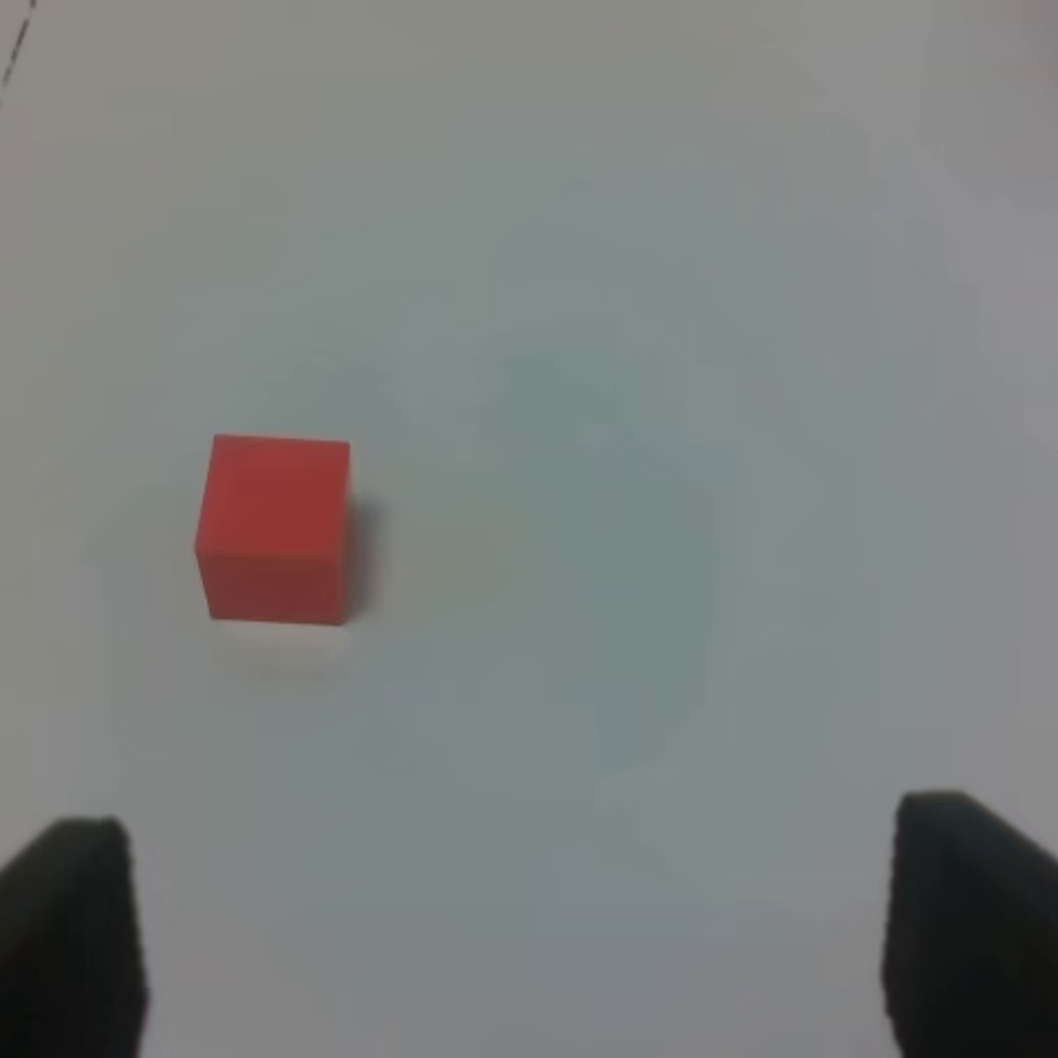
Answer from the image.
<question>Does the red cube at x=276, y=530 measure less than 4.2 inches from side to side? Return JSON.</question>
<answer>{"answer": true}</answer>
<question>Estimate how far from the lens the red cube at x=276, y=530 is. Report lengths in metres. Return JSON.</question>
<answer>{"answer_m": 0.376}</answer>
